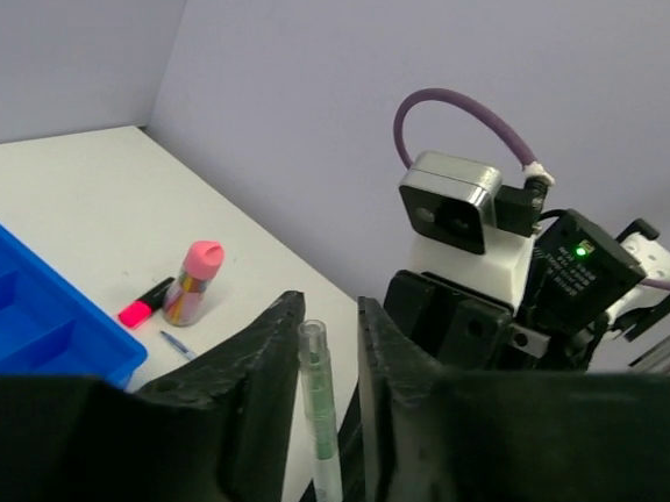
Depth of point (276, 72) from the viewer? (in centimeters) 79.3 cm.
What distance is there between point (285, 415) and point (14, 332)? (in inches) 19.8 in.
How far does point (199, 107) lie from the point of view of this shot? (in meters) 0.885 m.
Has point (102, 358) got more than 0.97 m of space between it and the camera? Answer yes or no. No.
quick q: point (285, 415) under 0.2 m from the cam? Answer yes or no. Yes.
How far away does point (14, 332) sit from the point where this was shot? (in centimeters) 49.0 cm.
